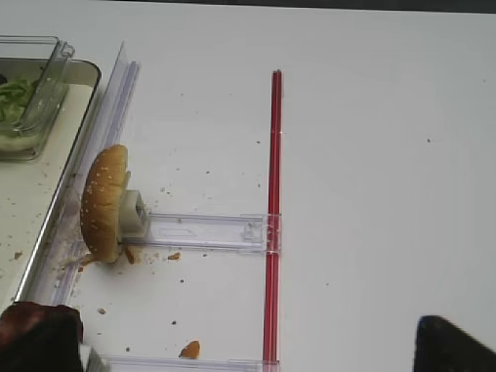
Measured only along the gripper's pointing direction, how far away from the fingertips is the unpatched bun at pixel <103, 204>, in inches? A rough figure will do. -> The fingertips would draw level with the unpatched bun at pixel <103, 204> after a forward move of 9 inches.
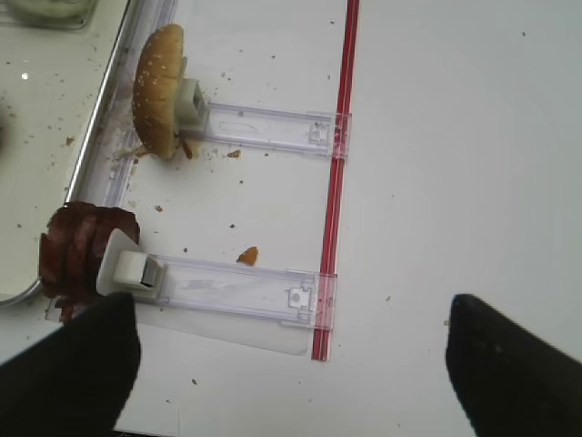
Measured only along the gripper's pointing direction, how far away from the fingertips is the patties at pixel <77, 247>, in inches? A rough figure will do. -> The fingertips would draw level with the patties at pixel <77, 247> after a forward move of 5 inches.
